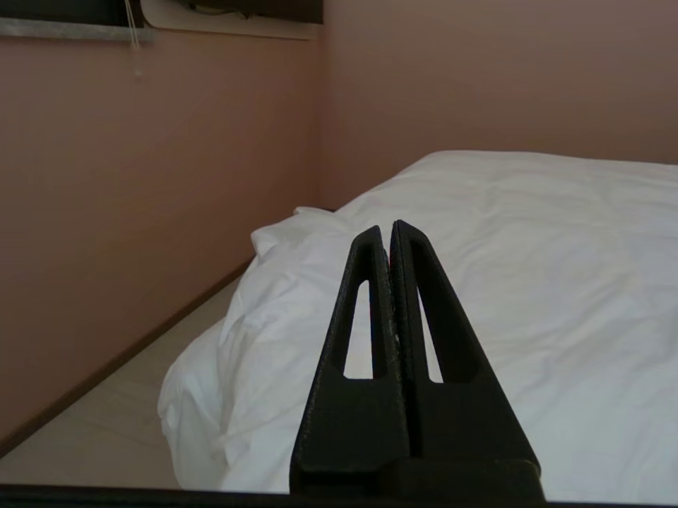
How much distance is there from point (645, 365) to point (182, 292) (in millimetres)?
1582

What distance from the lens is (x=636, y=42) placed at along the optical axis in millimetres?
2106

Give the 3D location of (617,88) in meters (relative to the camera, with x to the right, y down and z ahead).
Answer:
(1.357, -0.807, 2.207)

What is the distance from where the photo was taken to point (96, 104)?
4.409ft

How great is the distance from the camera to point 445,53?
2409 mm

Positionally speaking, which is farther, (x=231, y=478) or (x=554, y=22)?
(x=554, y=22)

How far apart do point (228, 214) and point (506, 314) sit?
5.043 ft

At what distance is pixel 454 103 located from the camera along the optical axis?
249.6 centimetres

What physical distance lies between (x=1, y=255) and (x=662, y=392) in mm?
1380

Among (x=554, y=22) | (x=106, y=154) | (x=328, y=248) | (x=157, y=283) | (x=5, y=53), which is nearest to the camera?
(x=328, y=248)

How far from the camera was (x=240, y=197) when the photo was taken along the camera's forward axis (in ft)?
6.88

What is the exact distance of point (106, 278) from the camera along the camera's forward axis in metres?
1.46

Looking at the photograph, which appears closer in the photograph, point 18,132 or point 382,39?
point 18,132

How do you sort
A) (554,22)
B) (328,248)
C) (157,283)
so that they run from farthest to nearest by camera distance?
(554,22) → (157,283) → (328,248)

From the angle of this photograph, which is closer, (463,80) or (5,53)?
(5,53)

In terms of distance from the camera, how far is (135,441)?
49.63 inches

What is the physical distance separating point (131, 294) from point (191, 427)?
3.369 ft

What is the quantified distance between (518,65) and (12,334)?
93.96 inches

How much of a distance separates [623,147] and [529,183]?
1256 mm

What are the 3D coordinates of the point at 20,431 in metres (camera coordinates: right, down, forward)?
(-0.868, 0.484, 1.253)

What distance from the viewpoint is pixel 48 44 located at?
1190 millimetres

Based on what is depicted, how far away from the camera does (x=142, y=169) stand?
5.034 feet

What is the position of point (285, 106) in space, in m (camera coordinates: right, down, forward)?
(-0.271, -0.758, 2.366)
